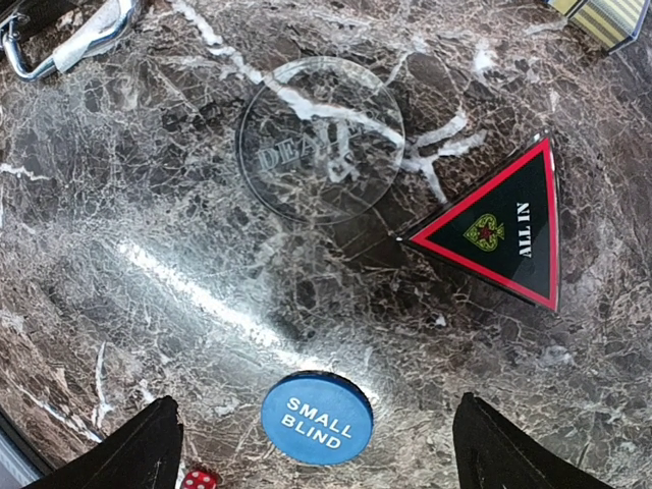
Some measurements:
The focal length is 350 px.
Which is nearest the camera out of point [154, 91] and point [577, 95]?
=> Point [577, 95]
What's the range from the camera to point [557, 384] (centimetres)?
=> 11.6 cm
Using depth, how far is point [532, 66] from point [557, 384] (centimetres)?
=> 12.9 cm
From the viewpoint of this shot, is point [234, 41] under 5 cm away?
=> No
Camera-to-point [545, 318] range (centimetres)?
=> 11.5 cm
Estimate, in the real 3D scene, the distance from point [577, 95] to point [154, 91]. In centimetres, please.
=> 17.6 cm
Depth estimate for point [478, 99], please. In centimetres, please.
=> 11.0 cm
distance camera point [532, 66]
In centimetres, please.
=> 10.3 cm
